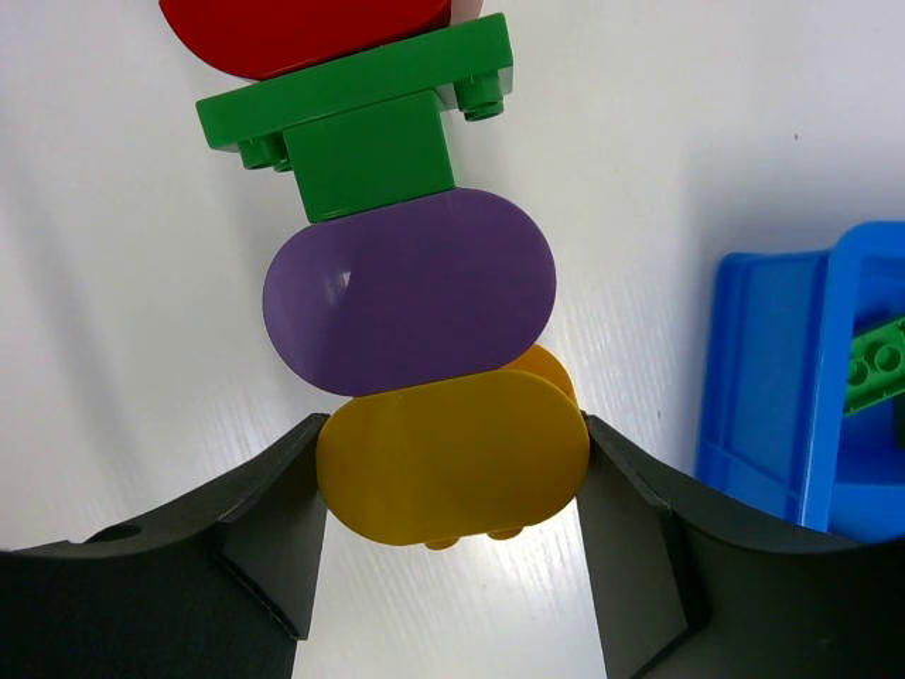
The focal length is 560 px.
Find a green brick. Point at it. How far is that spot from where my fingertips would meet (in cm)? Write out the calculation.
Where the fingertips would meet: at (452, 427), depth ~ 14.9 cm
Green brick: at (372, 156), depth ~ 10.8 cm
Ahead = object depth - fingertip depth = 10.8 - 14.9 = -4.1 cm
Right of the fingertips ~ -1.5 cm
Down from the fingertips ~ -5.9 cm
Straight-line distance = sqrt(ahead**2 + right**2 + down**2) = sqrt((-4.1)**2 + (-1.5)**2 + (-5.9)**2) = 7.3 cm
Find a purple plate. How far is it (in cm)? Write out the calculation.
Location: (431, 289)
Edges: (268, 330), (552, 259)
Size in pixels = sqrt((552 - 268)**2 + (330 - 259)**2) = 293 px
Physical size ~ 6.1 cm
Depth = focal length * physical size / size in pixels = 560 * 6.1 / 293 = 11.7 cm
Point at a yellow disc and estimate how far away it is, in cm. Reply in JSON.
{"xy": [478, 453], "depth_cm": 12.1}
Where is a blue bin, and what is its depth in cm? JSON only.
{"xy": [781, 449], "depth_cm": 19.3}
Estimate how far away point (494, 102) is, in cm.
10.9
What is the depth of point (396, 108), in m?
0.106
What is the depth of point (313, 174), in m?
0.110
